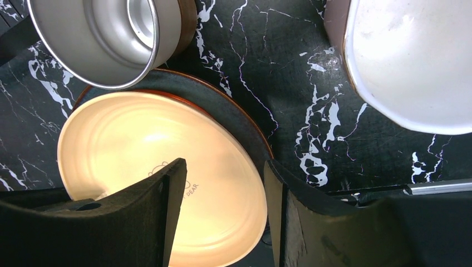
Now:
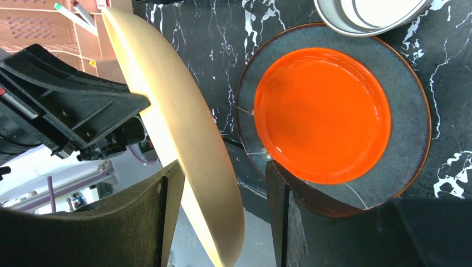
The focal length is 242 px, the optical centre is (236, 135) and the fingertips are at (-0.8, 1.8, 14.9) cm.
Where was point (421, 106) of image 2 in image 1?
[240, 114]
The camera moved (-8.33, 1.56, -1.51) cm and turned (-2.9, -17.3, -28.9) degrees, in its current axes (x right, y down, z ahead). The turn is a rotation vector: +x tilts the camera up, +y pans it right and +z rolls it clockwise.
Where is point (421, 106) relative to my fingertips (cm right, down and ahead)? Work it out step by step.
In image 1: (240, 114)
Lens distortion: small
Corrected for the turn = (240, 114) rotated by (2.9, 17.3, 28.9) degrees = (327, 124)
Shift in x = 327 - 421 = -94 px
Pixels from centre = 327 - 236 = 91 px
Depth = (focal length · move right - pixels from centre · move ahead) / shift = (242 · (-8.33) - 91 · (-1.51)) / (-94) = (-2015.86 - (-137.41)) / (-94) = -1878.45 / (-94) = 20.0 cm
Right of the camera ≈ 15.5 cm
Down from the camera ≈ -2.5 cm
From the fingertips = (right, down, depth) - fingertips = (15.5, -2.5, 20.0) - (-0.8, 1.8, 14.9) = (16.3, -4.3, 5.1) cm
If I closed now, would that point be between the fingertips? no
